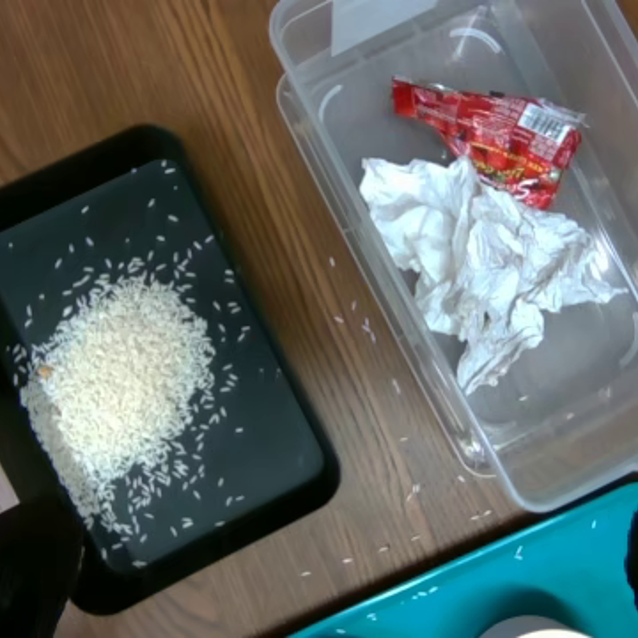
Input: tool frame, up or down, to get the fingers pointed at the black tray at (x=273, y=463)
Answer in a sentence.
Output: In the end effector's frame, pointing straight at the black tray at (x=273, y=463) requires the gripper to move down.
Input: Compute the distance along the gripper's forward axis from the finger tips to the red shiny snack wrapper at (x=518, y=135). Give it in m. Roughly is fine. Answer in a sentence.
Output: To be level with the red shiny snack wrapper at (x=518, y=135), the gripper must still advance 0.33 metres.
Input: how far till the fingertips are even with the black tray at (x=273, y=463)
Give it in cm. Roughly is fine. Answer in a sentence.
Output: Along the gripper's pointing direction, the black tray at (x=273, y=463) lies ahead of the fingertips by 25 centimetres.
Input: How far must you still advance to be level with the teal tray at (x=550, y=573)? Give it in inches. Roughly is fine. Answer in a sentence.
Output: To be level with the teal tray at (x=550, y=573), the gripper must still advance 9 inches.
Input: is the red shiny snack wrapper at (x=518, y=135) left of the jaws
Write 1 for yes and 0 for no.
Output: 0
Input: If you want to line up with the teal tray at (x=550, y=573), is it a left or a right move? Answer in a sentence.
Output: Relative to the end effector, the teal tray at (x=550, y=573) falls on the right.
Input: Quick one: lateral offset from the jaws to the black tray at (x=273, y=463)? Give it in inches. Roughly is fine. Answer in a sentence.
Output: The side-to-side move that centers the gripper on the black tray at (x=273, y=463) is 2 inches to the left.
